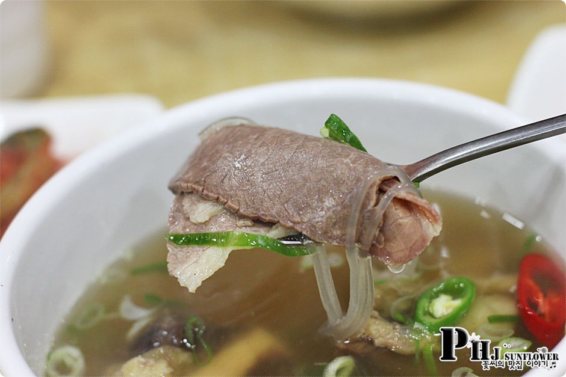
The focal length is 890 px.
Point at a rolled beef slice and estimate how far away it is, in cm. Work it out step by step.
Pixel: (291, 196)
Edge pixels: (170, 184), (438, 213)
Span in pixels = √((438 - 170)² + (213 - 184)²) = 270 px
Real span ≈ 6.9 cm
Distance = focal length × real span / span in pixels = 890 × 6.9 / 270 = 22.7 cm
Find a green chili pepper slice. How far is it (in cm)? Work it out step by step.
Pixel: (237, 241)
Edge pixels: (166, 235), (306, 248)
Span in pixels = √((306 - 166)² + (248 - 235)²) = 141 px
Real span ≈ 3.6 cm
Distance = focal length × real span / span in pixels = 890 × 3.6 / 141 = 22.7 cm
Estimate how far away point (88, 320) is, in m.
0.266
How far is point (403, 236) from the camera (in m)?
0.221
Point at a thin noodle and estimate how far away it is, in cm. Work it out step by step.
Pixel: (356, 261)
Edge pixels: (332, 335), (389, 166)
Span in pixels = √((389 - 332)² + (335 - 166)²) = 178 px
Real span ≈ 4.8 cm
Distance = focal length × real span / span in pixels = 890 × 4.8 / 178 = 24.0 cm
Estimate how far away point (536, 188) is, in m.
0.260
